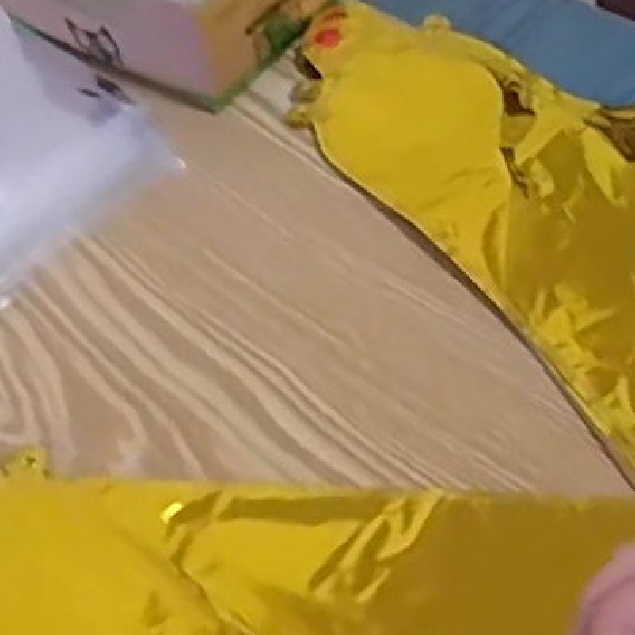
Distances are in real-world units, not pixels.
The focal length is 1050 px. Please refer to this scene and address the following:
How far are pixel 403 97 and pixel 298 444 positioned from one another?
215mm

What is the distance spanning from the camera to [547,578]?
39.8 cm

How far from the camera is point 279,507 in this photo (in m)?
0.430

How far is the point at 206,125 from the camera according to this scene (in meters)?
0.587

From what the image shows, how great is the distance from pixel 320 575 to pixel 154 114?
0.298m

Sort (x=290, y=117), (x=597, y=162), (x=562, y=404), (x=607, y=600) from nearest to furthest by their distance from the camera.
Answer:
(x=607, y=600)
(x=562, y=404)
(x=597, y=162)
(x=290, y=117)

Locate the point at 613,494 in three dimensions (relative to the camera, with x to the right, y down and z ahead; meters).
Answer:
(0.117, 0.070, 0.417)

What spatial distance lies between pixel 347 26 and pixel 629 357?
0.275 m

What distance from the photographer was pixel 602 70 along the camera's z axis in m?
0.631

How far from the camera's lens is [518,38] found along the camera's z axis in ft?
2.132

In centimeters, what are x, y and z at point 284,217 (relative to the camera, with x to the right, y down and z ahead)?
(-1.7, -5.1, 53.2)

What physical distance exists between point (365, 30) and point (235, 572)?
1.081ft

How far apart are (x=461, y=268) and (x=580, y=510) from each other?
0.129m

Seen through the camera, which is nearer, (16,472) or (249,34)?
(16,472)

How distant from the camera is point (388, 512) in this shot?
16.54 inches

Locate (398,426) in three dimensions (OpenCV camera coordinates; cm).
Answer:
(3.5, 4.6, 44.9)

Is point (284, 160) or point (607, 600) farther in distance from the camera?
point (284, 160)

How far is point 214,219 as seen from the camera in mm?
538

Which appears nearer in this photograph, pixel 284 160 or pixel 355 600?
pixel 355 600

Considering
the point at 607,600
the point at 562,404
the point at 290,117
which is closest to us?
the point at 607,600

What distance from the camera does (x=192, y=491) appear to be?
43.9 cm

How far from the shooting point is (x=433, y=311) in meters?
0.482

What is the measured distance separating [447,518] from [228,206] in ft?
0.685
